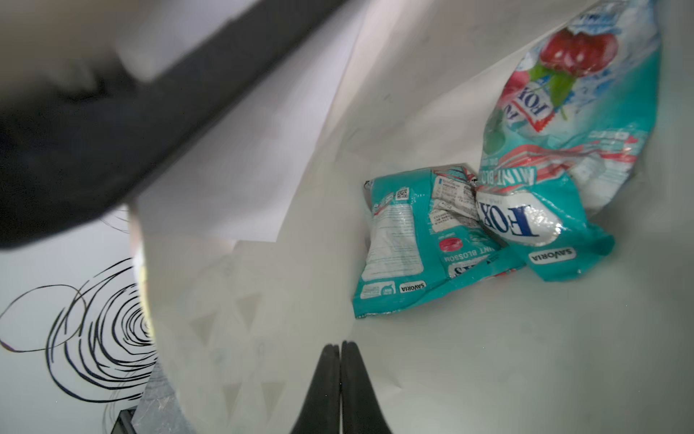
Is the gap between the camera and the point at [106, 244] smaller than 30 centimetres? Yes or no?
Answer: no
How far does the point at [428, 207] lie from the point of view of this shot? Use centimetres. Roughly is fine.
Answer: around 19 centimetres
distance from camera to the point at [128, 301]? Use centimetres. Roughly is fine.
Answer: around 59 centimetres
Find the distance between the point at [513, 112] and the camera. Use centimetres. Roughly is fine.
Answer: around 15 centimetres
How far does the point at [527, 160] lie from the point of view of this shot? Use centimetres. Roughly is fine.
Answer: around 14 centimetres
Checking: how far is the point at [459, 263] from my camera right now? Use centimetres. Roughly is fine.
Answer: around 18 centimetres
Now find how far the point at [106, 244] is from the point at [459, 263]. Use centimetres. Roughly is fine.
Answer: around 75 centimetres
